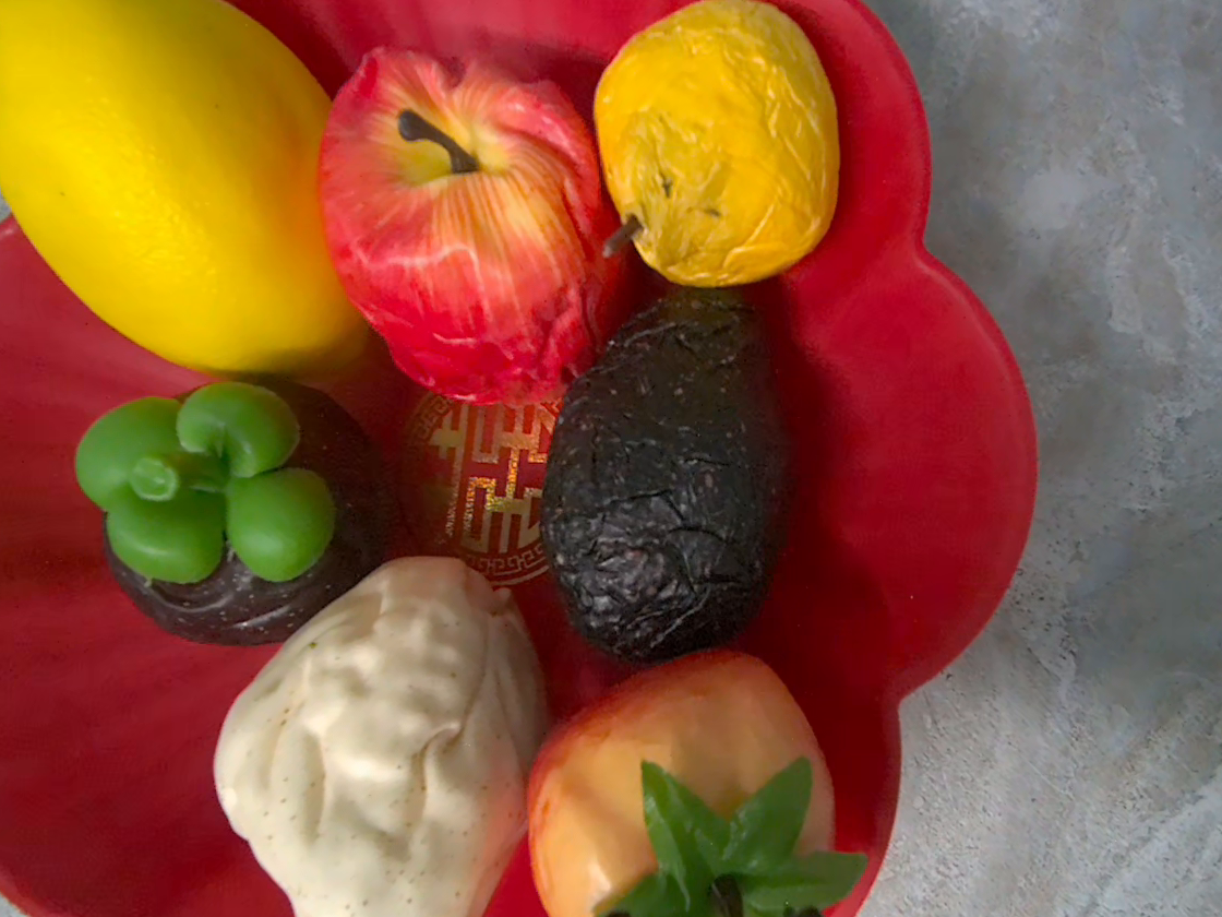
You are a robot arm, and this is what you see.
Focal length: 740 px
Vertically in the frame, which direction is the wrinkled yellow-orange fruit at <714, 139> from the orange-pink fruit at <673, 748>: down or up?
up

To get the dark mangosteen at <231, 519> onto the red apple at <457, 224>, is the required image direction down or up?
up

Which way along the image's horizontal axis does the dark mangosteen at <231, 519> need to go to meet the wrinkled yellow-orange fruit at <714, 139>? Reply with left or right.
right

